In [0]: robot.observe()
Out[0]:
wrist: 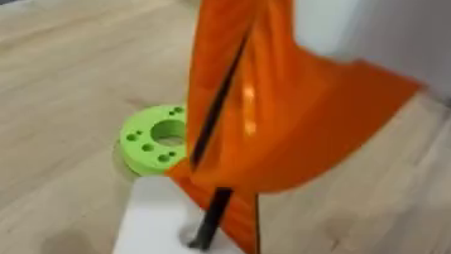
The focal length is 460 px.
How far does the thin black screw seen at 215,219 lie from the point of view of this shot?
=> Somewhere near 122 mm.
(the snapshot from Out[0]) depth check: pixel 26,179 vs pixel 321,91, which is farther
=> Pixel 26,179 is further.
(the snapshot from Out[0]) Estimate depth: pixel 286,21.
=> Roughly 111 mm from the viewpoint.
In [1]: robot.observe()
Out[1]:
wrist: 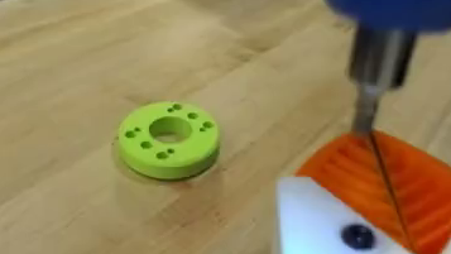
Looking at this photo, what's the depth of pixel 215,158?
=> It's 409 mm away.
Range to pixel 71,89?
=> It's 478 mm away.
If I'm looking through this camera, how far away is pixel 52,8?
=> I'd estimate 611 mm.
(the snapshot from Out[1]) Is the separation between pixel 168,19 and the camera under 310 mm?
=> no
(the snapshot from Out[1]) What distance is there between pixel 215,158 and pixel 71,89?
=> About 176 mm.
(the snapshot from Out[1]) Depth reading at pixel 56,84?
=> 482 mm.
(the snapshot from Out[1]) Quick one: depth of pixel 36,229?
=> It's 341 mm away.
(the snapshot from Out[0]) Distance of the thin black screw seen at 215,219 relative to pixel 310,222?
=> Around 261 mm.
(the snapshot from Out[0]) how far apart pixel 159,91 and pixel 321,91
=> Estimated: 409 mm.
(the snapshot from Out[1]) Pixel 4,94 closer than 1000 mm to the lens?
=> yes
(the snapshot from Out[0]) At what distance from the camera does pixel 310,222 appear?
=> Roughly 368 mm.
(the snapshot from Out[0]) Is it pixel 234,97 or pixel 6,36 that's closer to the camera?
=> Pixel 234,97 is the nearer one.
